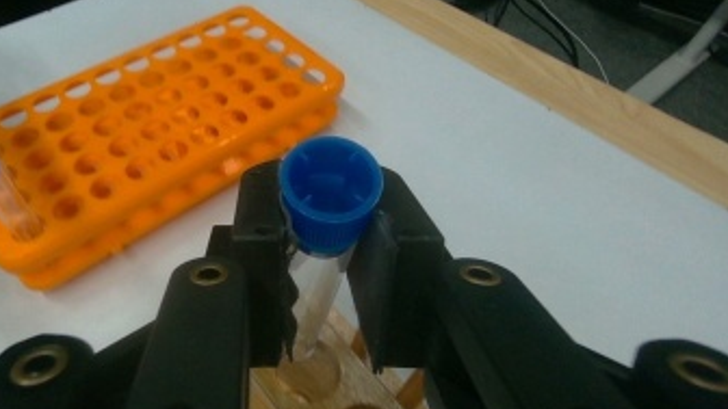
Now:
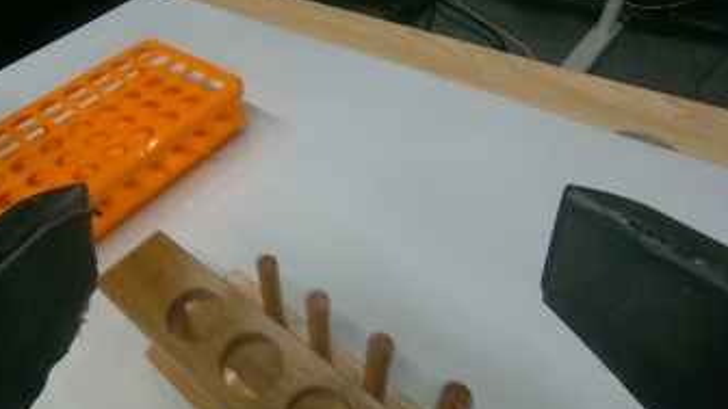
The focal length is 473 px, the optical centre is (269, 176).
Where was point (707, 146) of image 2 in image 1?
out of view
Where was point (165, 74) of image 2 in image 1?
[261, 51]
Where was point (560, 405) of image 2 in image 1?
out of view
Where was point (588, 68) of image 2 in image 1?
[660, 96]
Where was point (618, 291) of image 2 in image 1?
on the gripper
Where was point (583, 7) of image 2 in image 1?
[670, 26]
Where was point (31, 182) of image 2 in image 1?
[115, 151]
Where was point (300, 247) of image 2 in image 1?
hidden
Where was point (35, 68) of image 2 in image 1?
[113, 6]
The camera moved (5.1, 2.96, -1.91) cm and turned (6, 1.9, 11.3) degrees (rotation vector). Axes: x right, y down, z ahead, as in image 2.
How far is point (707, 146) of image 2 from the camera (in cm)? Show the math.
Match in image 1: out of view, so can't triangulate
Depth ≈ 34.3 cm
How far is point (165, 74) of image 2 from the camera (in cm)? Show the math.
Match in image 1: (261, 51)
Lens distortion: small
With the camera's turn undone = (261, 51) rotated by (-6, -1.9, -11.3) degrees = (227, 108)
Disparity in x = 227 - 165 = 62 px
Pixels from centre = 227 - 269 = -42 px
Depth = (focal length × move right - pixels from centre × move ahead) / disparity = (473 × 5.1 - (-42) × (-1.91)) / 62 = (2412.3 - 80.22) / 62 = 2332.08 / 62 = 37.6 cm
